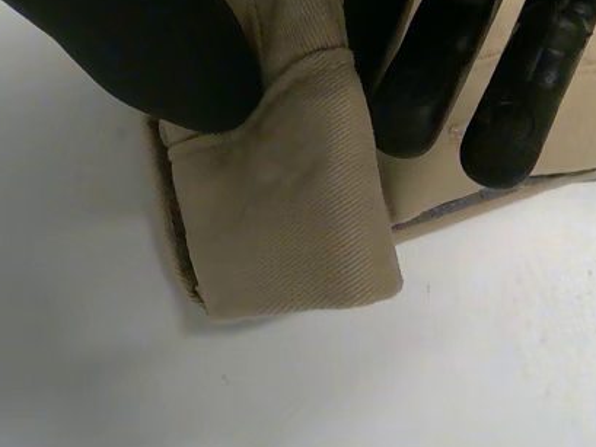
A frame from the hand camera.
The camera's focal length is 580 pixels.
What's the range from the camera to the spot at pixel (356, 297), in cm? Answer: 10.2 cm
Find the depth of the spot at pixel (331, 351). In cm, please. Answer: 15.6 cm
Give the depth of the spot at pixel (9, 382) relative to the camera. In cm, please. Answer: 12.3 cm
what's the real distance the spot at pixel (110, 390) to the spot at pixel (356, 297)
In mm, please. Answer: 63 mm
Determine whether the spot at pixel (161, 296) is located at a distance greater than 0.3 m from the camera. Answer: No
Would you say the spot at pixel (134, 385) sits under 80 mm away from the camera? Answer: No
